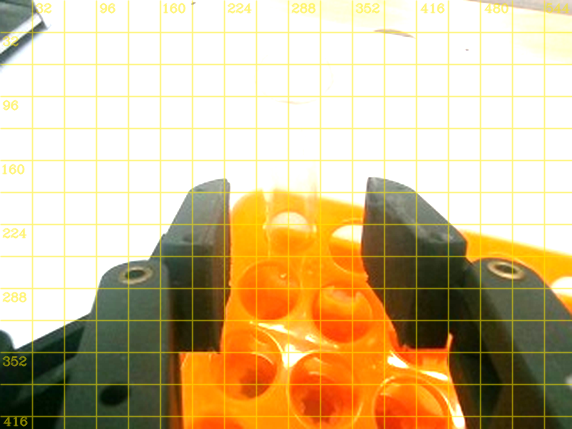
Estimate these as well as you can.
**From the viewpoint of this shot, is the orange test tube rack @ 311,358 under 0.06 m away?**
no

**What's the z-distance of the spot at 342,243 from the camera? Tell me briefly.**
Depth: 0.127 m.

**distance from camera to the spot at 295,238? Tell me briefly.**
0.124 m, roughly.

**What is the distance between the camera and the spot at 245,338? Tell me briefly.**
Maybe 0.111 m.

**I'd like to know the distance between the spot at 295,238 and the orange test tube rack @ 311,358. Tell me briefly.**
Roughly 0.036 m in a straight line.

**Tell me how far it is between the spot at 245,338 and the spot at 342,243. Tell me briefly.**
The distance is about 0.043 m.

